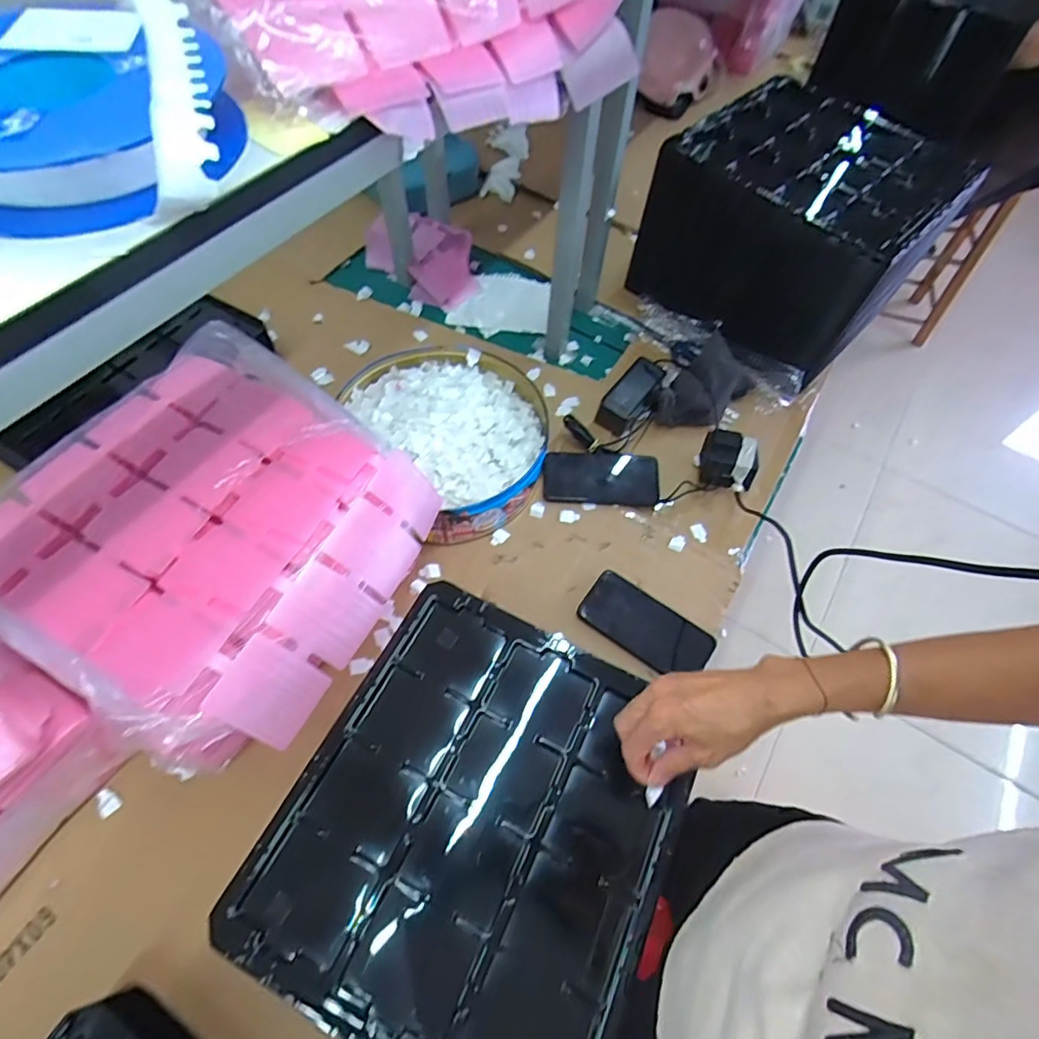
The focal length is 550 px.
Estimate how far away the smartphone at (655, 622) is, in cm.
69.8
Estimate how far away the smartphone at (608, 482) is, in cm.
80.3
